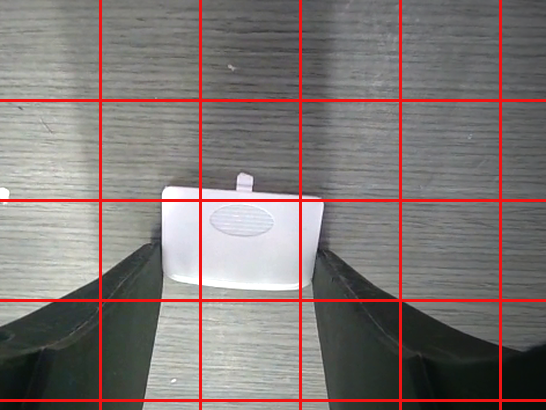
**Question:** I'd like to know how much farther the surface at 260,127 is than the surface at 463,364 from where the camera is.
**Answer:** 7.8 centimetres

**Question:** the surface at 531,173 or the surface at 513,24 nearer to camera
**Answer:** the surface at 513,24

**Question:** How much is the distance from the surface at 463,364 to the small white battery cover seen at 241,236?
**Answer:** 9.5 centimetres

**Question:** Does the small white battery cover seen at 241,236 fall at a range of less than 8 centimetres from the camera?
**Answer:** no

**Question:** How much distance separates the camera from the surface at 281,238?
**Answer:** 14.1 centimetres

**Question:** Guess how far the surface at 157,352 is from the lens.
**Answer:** 17.2 centimetres

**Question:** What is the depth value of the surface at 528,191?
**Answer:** 14.1 centimetres

